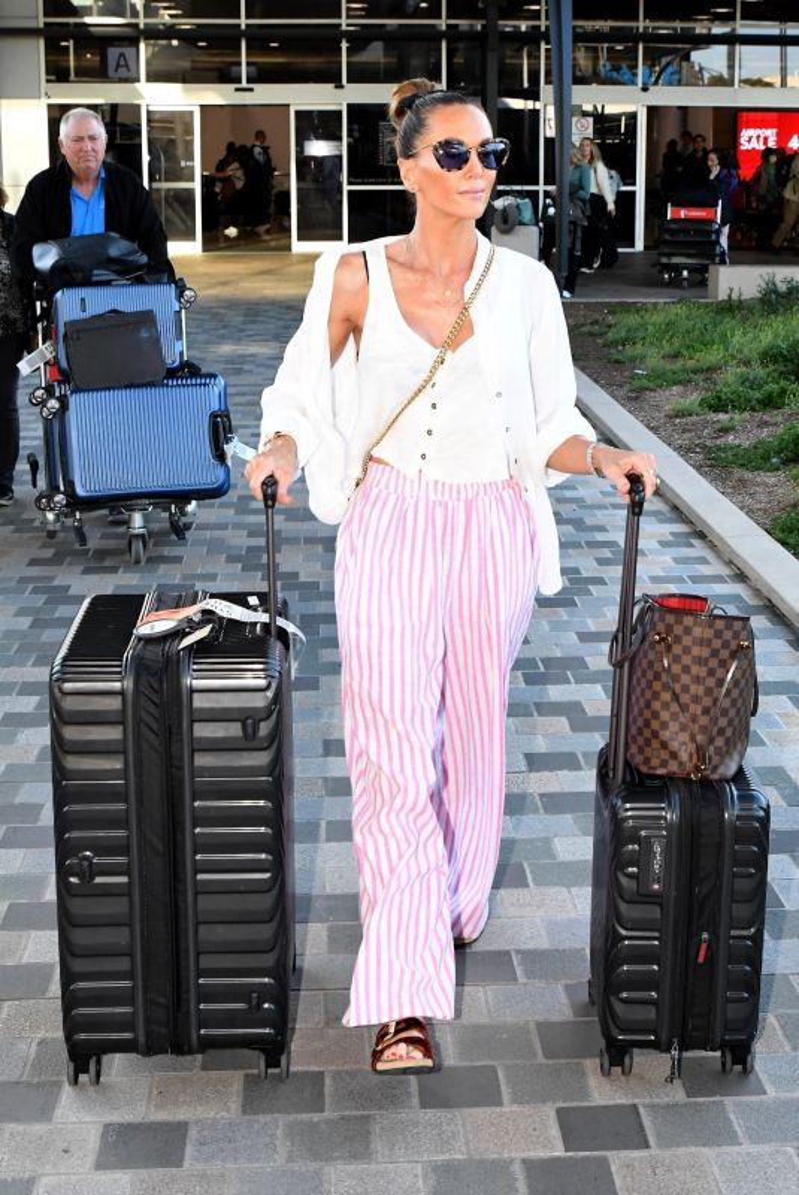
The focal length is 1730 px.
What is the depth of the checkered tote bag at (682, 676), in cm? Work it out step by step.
Edge pixels: (689, 595), (689, 779)
True size ≈ 36.8 cm
Size in pixels = 779 − 595 = 184 px
Depth = focal length × true size / size in pixels = 1730 × 36.8 / 184 = 346.0 cm
